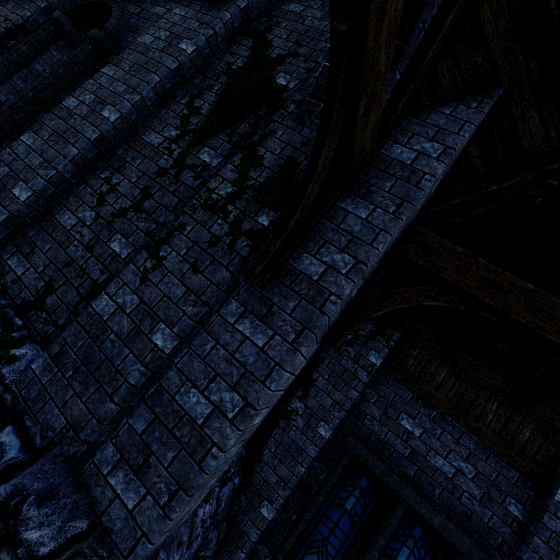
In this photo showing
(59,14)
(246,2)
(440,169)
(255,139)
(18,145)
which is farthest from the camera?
(59,14)

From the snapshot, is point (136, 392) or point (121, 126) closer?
point (136, 392)

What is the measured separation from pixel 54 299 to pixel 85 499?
6.81 feet

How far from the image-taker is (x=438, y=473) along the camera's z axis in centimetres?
446

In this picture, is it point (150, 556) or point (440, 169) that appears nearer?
point (150, 556)

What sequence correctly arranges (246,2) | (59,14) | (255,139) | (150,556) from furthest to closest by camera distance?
(59,14)
(246,2)
(255,139)
(150,556)

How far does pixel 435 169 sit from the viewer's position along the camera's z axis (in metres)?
2.65

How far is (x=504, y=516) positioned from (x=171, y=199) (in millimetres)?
6522

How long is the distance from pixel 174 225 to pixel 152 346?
1236 mm

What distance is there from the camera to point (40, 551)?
1881mm

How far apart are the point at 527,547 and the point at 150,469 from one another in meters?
5.23

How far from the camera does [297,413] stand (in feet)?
15.8

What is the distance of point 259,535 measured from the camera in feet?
14.2

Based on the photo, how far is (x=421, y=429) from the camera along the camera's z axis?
4707 millimetres

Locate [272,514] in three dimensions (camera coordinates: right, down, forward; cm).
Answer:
(-12, 369, 440)

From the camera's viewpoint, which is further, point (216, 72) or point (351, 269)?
point (216, 72)

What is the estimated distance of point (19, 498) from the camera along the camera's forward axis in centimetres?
203

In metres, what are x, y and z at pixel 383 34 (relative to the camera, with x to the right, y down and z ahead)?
(0.62, -1.46, 1.67)

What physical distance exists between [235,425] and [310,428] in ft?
9.99

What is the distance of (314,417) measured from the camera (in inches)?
187

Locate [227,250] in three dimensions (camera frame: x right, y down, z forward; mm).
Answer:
(-510, -282, 2695)

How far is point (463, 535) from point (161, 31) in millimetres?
8705

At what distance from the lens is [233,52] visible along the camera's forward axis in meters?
4.25
